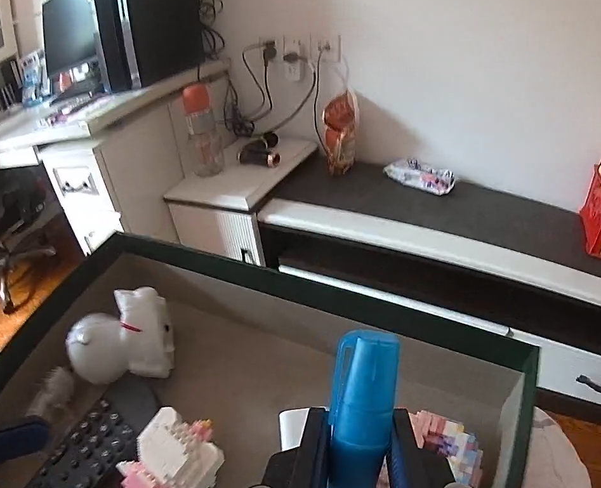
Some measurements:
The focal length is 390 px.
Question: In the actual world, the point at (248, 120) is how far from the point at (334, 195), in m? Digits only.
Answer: 0.455

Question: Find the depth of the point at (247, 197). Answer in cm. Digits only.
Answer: 96.2

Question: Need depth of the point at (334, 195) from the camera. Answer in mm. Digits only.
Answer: 1000

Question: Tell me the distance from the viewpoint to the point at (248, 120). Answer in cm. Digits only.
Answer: 124.3

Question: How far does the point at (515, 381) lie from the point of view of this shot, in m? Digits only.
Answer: 0.166

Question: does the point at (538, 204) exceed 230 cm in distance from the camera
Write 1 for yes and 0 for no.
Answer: 0

